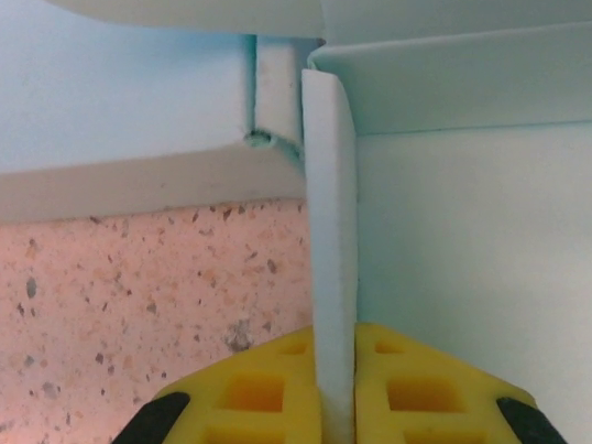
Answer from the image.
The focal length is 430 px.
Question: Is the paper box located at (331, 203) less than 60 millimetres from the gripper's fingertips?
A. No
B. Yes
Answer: B

